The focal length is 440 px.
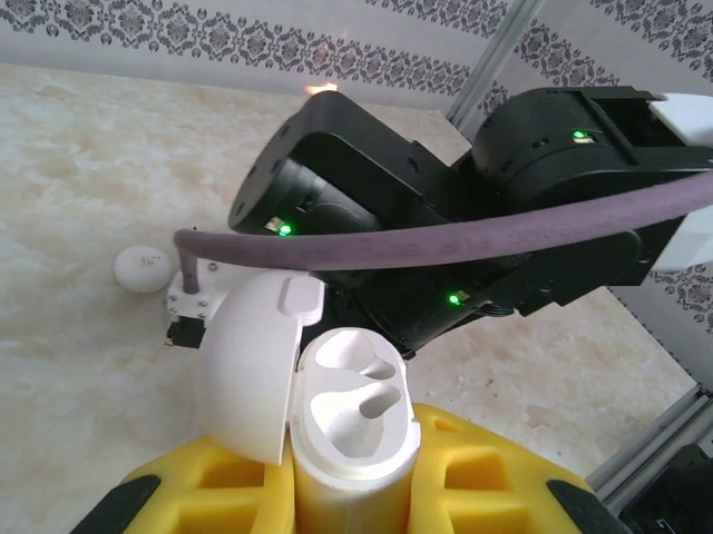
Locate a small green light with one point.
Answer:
[285, 229]

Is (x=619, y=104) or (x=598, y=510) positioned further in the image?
(x=619, y=104)

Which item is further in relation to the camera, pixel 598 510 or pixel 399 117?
pixel 399 117

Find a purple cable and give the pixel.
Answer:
(446,247)

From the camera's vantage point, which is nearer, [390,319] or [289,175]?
[289,175]

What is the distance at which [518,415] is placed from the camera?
1.561 feet

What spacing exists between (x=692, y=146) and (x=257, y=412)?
0.18m

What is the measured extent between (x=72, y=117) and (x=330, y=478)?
59.6 centimetres

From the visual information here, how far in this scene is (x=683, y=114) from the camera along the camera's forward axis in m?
0.17

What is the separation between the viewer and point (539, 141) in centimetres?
16.4

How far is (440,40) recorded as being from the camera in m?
0.85

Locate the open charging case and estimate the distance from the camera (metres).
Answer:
(351,428), 0.071 metres

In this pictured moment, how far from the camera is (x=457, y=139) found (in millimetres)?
918

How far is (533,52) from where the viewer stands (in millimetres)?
870

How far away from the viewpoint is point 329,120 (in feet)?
0.52

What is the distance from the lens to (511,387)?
1.643 feet

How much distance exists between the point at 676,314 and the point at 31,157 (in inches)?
37.17

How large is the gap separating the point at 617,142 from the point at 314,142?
0.11 m

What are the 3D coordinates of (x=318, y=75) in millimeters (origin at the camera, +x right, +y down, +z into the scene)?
(-55, -348, 776)

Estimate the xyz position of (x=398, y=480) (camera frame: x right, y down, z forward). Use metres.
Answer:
(0.007, 0.031, 0.065)
